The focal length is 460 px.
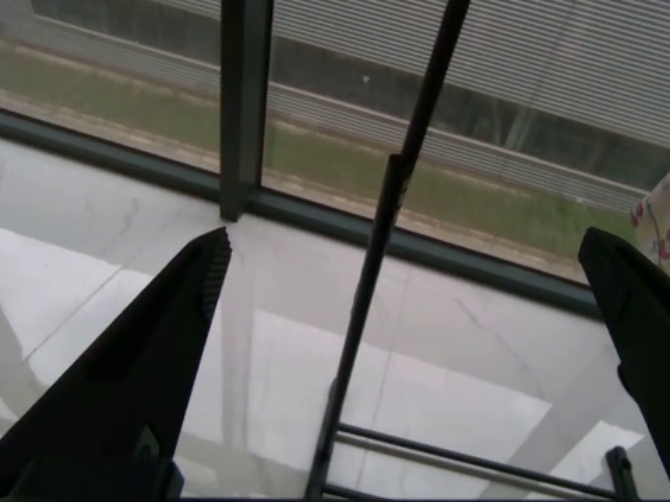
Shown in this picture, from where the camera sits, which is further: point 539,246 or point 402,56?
point 539,246

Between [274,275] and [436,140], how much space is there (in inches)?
24.67

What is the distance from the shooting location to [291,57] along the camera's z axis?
1312mm

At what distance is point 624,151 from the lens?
121.8cm

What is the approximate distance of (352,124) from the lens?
1390 millimetres

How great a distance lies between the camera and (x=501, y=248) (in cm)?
152.9

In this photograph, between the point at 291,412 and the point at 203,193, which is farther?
the point at 203,193

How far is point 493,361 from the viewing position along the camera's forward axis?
124.8cm

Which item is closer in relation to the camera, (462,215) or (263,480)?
(263,480)

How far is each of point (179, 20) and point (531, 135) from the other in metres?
1.047

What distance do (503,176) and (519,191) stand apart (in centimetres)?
7.8

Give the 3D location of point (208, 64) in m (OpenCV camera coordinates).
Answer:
(-0.373, -0.549, 1.366)

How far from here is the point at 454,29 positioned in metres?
0.403

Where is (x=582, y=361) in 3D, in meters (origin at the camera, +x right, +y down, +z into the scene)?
(0.734, 0.331, 1.303)

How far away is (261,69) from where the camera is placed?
127.1 cm

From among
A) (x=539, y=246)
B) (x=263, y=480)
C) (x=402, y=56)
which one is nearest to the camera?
(x=263, y=480)

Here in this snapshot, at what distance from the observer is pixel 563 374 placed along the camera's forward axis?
1.254 meters

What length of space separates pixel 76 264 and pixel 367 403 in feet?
2.831

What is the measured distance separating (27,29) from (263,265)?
1.047m

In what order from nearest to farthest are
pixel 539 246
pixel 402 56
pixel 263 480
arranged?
1. pixel 263 480
2. pixel 402 56
3. pixel 539 246

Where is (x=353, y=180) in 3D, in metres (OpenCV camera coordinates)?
(0.060, -0.232, 1.516)

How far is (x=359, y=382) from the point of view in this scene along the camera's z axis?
1.128 meters

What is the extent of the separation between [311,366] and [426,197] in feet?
2.211
